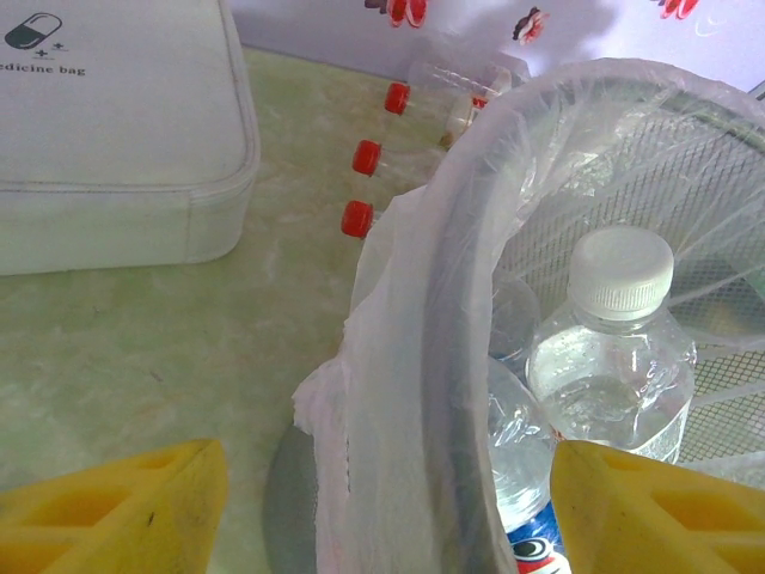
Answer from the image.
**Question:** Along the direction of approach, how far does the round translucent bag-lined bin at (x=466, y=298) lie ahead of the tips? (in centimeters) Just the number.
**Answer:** 1

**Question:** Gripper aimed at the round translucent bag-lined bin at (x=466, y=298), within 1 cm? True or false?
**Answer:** False.

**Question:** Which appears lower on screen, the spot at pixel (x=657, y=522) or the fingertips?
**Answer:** The spot at pixel (x=657, y=522).

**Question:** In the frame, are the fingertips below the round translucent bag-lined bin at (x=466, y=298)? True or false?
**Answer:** True.

